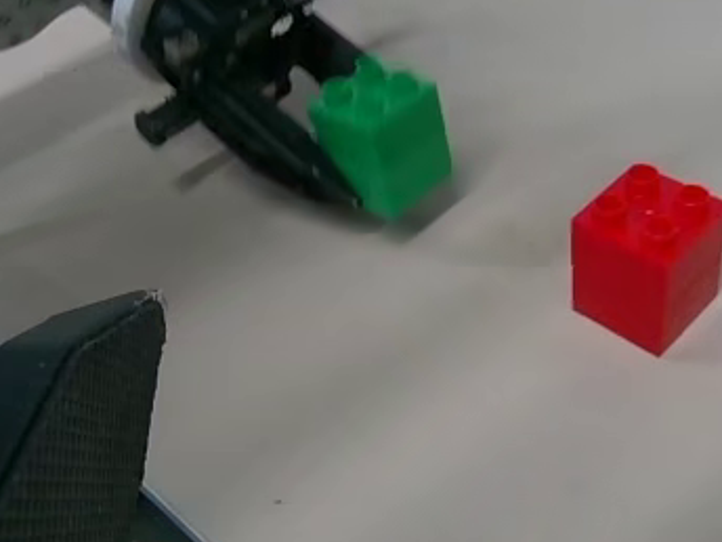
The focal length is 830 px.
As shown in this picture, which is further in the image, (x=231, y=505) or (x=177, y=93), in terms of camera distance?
(x=177, y=93)

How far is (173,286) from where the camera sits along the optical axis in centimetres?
28.1

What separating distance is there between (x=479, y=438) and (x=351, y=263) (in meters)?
0.079

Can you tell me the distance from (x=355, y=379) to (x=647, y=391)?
7.9 centimetres

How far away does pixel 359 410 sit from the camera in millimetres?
230

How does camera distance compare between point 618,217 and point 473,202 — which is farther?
point 473,202

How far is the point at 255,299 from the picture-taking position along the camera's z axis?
0.882 ft

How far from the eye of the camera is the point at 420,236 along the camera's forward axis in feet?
0.901

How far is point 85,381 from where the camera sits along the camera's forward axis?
0.250 ft

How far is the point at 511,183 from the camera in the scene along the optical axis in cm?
28.4

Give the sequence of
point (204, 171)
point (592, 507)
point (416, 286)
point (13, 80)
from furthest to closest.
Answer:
point (13, 80) > point (204, 171) > point (416, 286) > point (592, 507)

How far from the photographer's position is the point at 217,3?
11.11 inches

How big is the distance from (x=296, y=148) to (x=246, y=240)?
3.9cm

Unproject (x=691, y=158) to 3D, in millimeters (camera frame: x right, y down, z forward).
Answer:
(111, -38, 276)

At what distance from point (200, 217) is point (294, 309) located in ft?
0.217

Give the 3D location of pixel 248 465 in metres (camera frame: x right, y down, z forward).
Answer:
(-0.030, 0.051, 0.225)

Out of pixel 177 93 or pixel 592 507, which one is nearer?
pixel 592 507

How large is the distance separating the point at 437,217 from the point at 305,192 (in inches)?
2.05

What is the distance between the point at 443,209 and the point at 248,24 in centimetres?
9.4

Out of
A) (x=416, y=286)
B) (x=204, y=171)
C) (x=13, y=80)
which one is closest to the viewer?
(x=416, y=286)

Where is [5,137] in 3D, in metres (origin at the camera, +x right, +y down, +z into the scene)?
(-0.160, -0.060, 0.376)

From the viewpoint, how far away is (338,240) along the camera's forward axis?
11.08 inches

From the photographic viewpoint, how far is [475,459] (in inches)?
8.40
